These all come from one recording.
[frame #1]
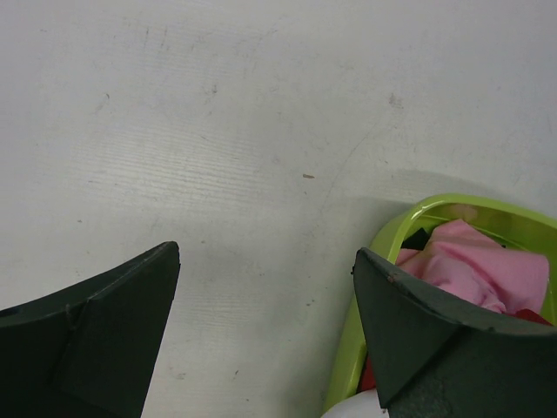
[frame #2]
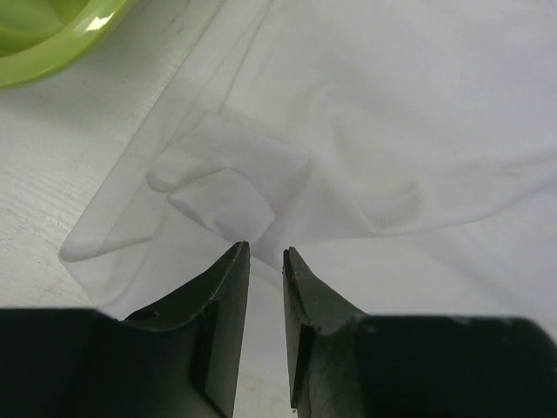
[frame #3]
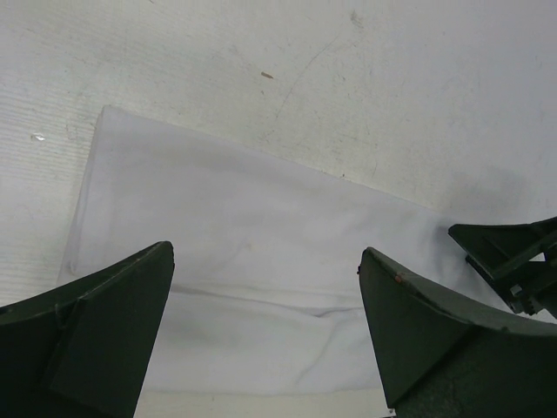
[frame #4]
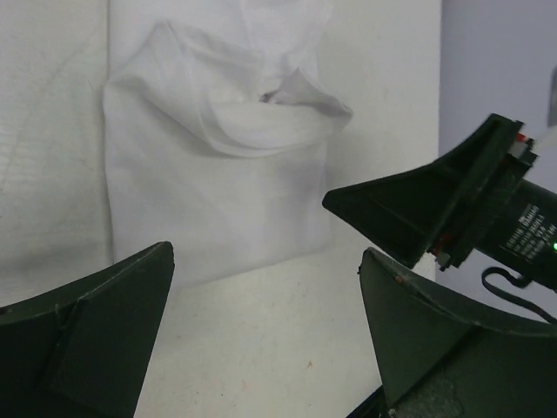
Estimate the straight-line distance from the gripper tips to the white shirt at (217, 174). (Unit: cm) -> 14.6 cm
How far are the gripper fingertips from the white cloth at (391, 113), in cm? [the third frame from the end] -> 13.5 cm
